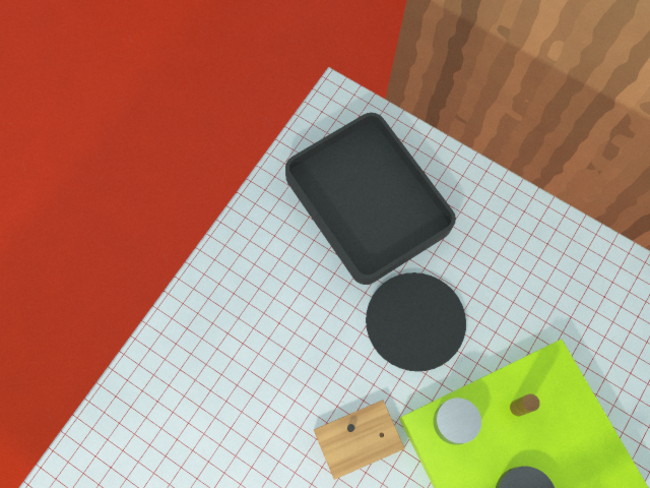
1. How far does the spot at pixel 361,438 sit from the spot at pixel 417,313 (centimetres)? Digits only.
12.5
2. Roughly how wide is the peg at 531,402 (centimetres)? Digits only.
1.4
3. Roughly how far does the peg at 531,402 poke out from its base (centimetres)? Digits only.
4.0
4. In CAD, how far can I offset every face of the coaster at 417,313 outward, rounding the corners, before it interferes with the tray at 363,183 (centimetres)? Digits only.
0.6
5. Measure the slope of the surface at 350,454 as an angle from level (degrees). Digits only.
0
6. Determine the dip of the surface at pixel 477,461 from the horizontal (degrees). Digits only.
0
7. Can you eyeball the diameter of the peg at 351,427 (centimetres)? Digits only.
0.6
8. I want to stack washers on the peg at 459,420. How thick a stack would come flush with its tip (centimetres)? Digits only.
1.9
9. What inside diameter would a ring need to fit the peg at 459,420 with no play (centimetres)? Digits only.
3.7
